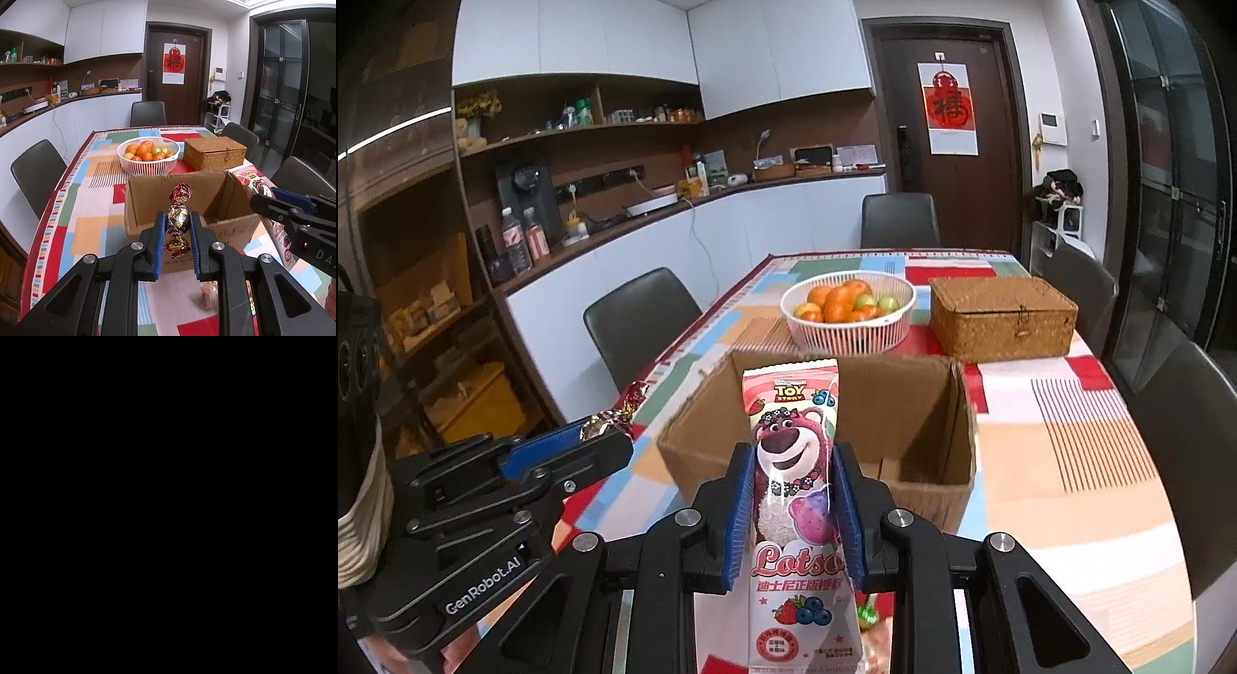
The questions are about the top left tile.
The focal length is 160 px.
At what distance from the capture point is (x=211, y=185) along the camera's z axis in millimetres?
356

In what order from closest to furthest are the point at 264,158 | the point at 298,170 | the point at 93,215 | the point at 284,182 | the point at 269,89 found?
1. the point at 93,215
2. the point at 298,170
3. the point at 284,182
4. the point at 269,89
5. the point at 264,158

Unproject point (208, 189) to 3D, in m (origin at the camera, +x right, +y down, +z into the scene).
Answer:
(0.094, 0.050, 0.360)

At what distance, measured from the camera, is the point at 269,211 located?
110 millimetres

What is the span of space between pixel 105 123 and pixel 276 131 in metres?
1.987

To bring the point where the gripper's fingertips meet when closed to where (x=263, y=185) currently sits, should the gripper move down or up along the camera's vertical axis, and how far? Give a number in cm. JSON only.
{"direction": "up", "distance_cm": 2.4}

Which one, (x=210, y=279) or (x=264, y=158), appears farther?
(x=264, y=158)

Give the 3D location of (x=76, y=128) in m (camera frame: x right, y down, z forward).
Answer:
(-1.171, -0.514, 1.759)

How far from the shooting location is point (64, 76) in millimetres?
1585

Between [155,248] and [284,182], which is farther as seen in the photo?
[284,182]

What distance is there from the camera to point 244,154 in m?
0.657

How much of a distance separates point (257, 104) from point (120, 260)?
208.7cm

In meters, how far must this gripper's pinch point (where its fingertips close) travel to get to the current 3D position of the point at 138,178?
0.200

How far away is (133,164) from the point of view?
547 millimetres

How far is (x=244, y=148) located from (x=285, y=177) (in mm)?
247

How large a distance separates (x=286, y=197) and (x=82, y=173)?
2.181 ft

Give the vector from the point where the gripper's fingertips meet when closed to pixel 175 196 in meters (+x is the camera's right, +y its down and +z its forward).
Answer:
(-0.001, -0.018, 0.002)

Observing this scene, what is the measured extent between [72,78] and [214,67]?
2.035 metres

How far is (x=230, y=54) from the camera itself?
5.852 ft

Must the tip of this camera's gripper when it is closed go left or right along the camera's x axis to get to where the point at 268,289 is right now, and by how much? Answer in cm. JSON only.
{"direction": "right", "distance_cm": 3.5}

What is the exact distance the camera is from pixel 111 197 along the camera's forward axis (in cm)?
47.9

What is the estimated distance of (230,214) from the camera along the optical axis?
350 mm

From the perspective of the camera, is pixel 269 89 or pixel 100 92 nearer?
pixel 269 89

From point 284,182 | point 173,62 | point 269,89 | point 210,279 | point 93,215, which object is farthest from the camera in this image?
point 173,62

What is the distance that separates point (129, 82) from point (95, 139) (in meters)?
1.312

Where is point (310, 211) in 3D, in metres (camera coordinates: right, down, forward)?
(0.136, 0.040, 0.102)

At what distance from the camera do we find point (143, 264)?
2.75 inches
